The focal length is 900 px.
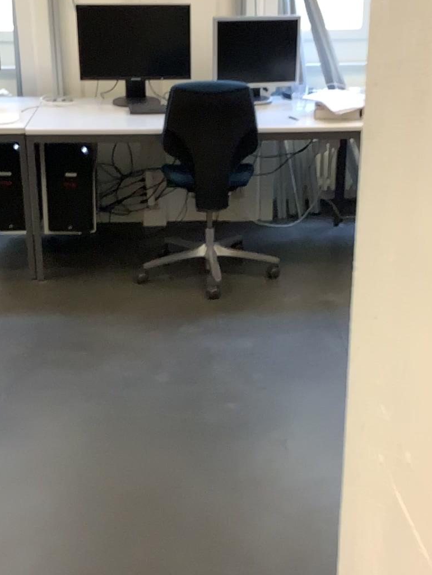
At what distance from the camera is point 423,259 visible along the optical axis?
1.13 metres

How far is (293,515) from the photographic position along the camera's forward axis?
256cm

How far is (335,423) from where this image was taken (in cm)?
303

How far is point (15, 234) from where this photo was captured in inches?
178

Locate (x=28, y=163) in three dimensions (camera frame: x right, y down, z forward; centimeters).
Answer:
(-90, -60, 433)

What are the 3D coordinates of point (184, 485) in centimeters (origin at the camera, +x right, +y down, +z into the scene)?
(-9, 59, 268)

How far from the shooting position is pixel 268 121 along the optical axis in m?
4.22

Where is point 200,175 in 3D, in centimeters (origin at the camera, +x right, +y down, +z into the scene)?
(-7, -50, 399)

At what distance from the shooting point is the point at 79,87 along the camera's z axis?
4.70 metres

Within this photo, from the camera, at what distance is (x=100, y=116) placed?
14.0 feet

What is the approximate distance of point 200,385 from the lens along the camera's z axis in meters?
3.28

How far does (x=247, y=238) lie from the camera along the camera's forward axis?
4.72 meters
